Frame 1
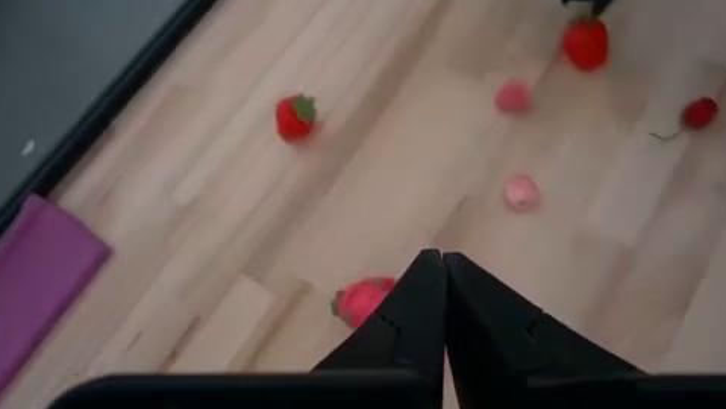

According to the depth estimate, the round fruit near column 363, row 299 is 36 cm from the camera.
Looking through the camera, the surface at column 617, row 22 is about 44 cm away.
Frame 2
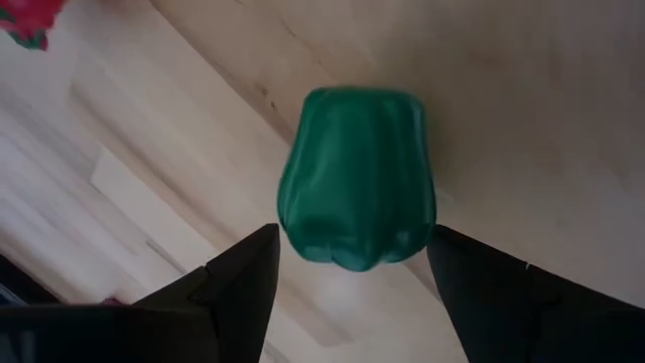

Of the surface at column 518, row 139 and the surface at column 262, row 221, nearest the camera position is the surface at column 518, row 139.
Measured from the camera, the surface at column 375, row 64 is 10 cm away.
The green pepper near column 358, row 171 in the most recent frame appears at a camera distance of 9 cm.
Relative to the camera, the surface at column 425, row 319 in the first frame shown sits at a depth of 7 cm.
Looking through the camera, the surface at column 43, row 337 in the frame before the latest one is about 47 cm away.
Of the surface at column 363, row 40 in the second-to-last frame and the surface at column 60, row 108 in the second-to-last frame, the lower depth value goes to the surface at column 363, row 40 in the second-to-last frame.
